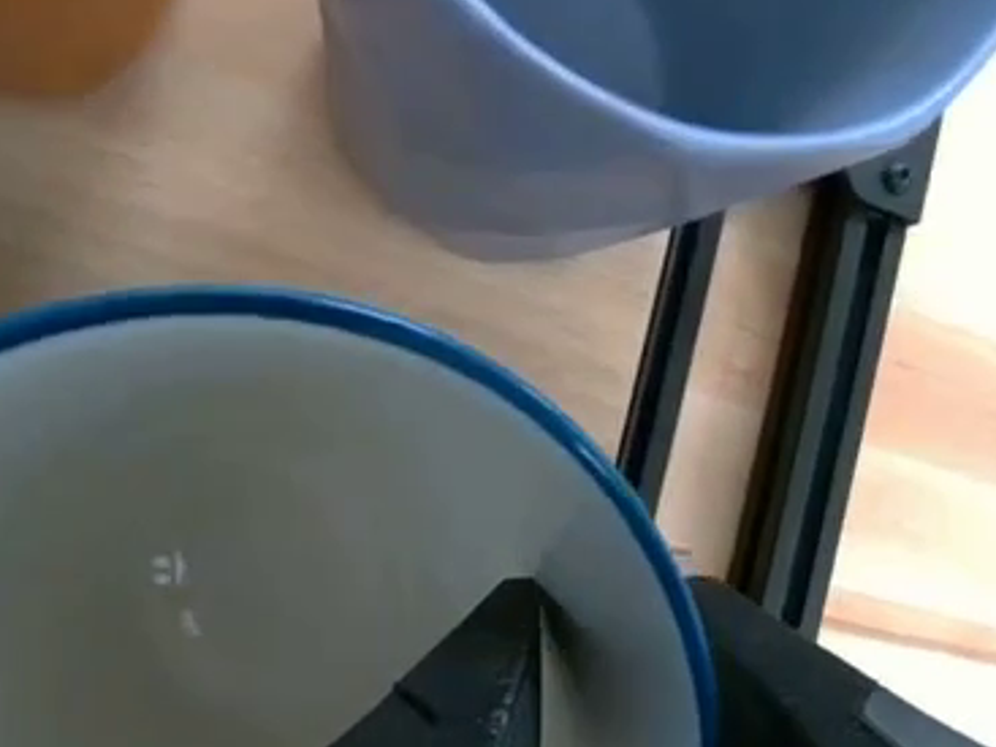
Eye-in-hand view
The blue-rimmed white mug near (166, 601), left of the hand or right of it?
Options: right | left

left

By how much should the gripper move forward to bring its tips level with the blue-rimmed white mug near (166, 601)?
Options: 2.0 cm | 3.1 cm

2.0 cm

